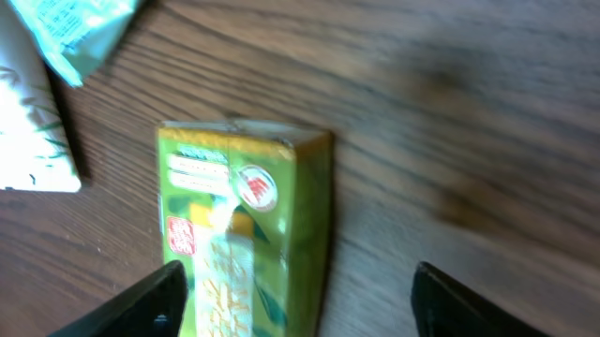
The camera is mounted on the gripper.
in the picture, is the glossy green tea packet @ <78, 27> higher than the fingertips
Yes.
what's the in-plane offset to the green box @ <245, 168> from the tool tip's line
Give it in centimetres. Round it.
I'd say 2 cm left and 3 cm up.
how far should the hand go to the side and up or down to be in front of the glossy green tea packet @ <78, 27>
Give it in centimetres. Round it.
Approximately 10 cm left and 7 cm up.
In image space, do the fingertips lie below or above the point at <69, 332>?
In the frame, the fingertips are above the point at <69, 332>.
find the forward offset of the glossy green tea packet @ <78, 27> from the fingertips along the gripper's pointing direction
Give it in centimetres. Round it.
Estimated 8 cm.
